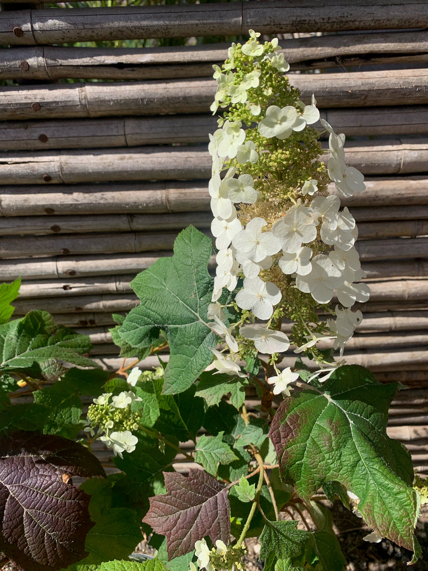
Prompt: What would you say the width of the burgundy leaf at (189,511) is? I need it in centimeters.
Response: I'd estimate 6.1 centimeters.

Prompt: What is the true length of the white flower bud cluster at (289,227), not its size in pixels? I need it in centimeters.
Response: It's 21.9 centimeters long.

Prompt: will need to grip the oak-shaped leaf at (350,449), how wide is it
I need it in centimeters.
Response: Looks like 12.8 centimeters.

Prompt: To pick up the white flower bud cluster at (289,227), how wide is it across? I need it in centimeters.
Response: 9.8 centimeters, roughly.

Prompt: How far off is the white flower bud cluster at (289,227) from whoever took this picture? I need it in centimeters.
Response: Maybe 30.6 centimeters.

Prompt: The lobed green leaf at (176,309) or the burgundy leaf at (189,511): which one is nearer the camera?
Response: the burgundy leaf

